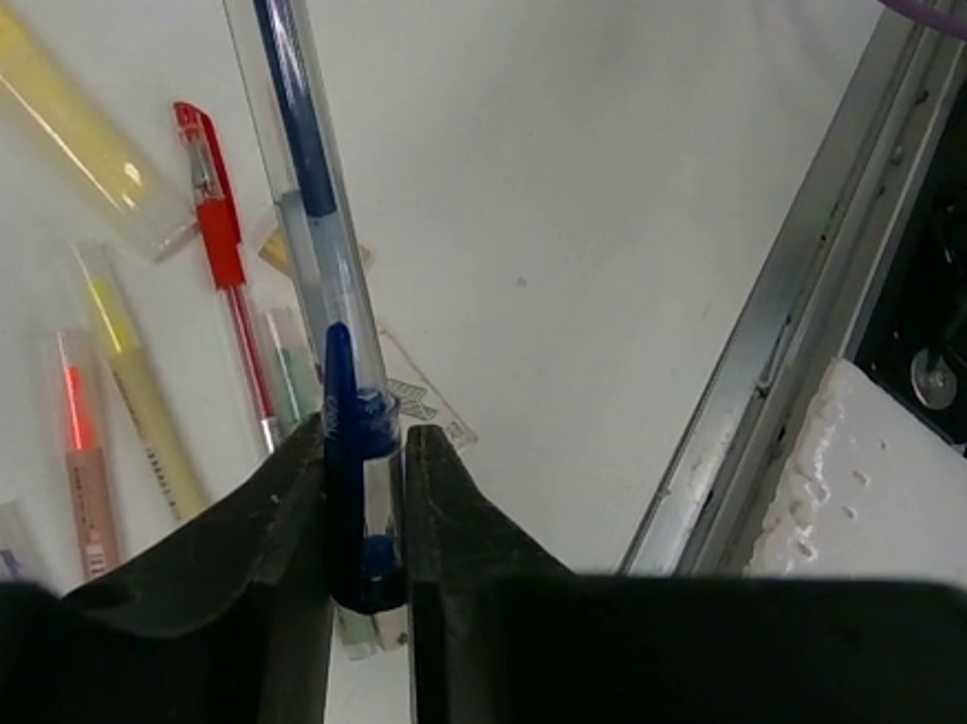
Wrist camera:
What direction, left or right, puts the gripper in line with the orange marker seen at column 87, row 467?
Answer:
left
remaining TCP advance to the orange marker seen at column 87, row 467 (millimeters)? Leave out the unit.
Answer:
54
